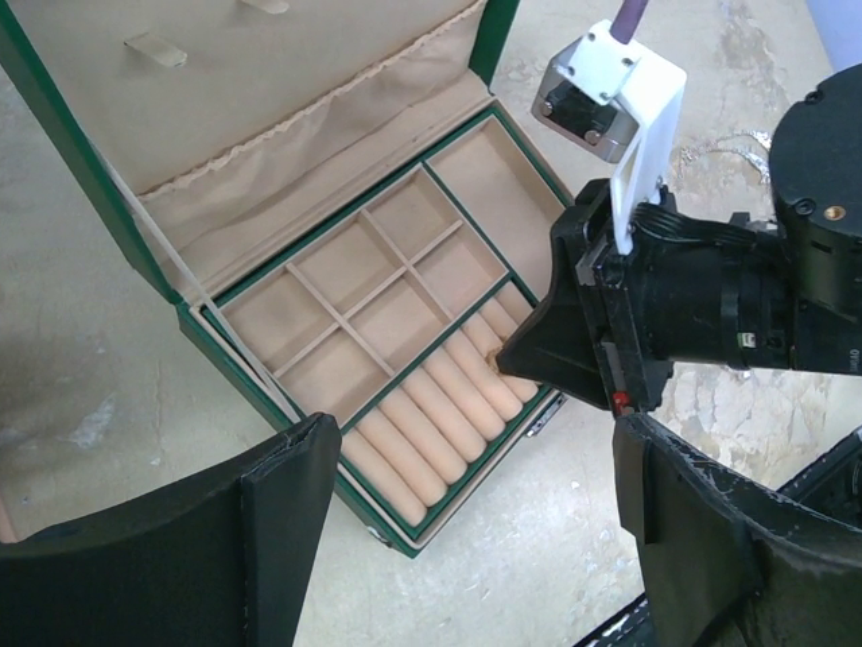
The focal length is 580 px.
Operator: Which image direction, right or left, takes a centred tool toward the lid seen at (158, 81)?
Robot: Left
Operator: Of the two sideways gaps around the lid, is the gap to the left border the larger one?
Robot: No
